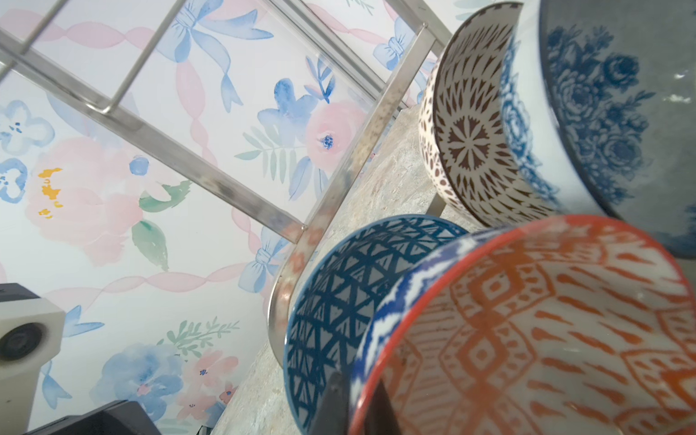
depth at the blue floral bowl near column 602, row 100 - 146 mm
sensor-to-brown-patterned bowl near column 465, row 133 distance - 195 mm
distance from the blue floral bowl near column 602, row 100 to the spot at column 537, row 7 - 87 mm
